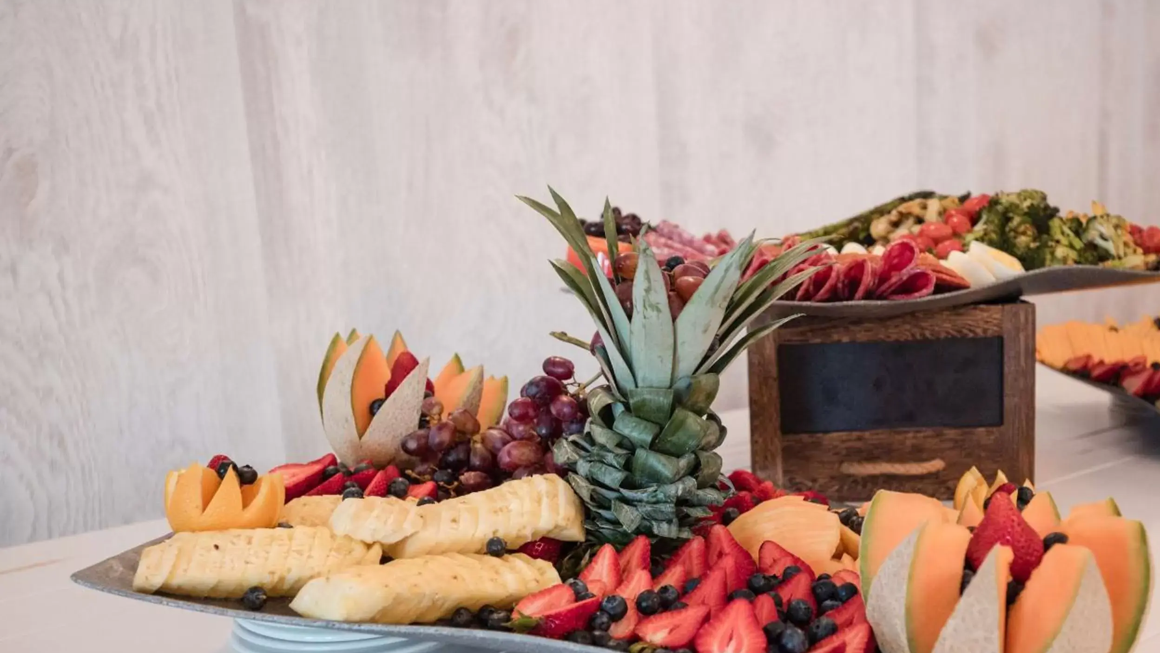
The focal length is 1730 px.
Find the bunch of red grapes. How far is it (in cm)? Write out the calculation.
Location: (498, 443)
Edge pixels: (407, 474), (584, 399)
Size in pixels = sqrt((584 - 407)^2 + (474 - 399)^2) = 192 px
Real size ≈ 12.7 cm
Distance = focal length * real size / size in pixels = 1730 * 12.7 / 192 = 114.4 cm
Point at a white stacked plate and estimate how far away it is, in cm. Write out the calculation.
Location: (319, 647)
Edge pixels: (233, 641), (439, 647)
Size in pixels = sqrt((439 - 233)^2 + (647 - 641)^2) = 206 px
Real size ≈ 12.5 cm
Distance = focal length * real size / size in pixels = 1730 * 12.5 / 206 = 105.0 cm
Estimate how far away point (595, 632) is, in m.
0.956
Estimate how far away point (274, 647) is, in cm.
105.2
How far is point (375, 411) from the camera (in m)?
1.213
